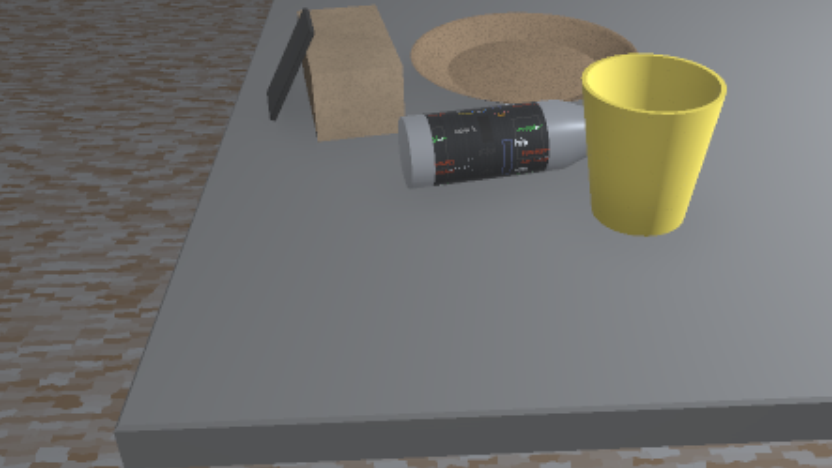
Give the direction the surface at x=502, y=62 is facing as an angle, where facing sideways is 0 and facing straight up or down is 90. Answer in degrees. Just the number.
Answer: 90
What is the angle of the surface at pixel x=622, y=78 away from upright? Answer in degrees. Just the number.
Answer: 8
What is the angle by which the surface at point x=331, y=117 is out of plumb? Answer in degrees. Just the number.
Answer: 0
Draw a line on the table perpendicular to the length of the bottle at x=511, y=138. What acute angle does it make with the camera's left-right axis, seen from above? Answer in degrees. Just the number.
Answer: 79
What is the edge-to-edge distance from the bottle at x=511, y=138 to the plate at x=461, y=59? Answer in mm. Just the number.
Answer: 38
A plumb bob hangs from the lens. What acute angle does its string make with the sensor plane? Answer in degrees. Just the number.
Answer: 35
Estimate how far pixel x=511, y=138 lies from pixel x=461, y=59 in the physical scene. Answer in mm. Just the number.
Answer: 212
